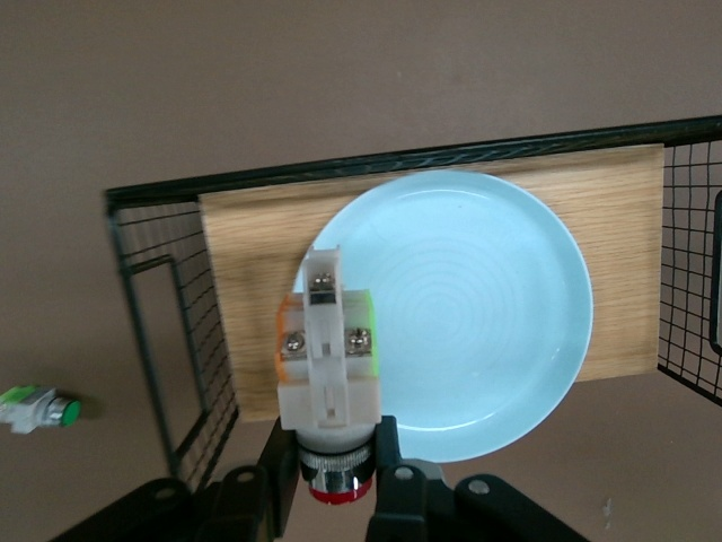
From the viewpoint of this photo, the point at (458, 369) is 11 inches away.
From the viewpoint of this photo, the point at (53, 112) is 16 inches away.
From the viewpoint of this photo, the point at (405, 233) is 11 inches away.
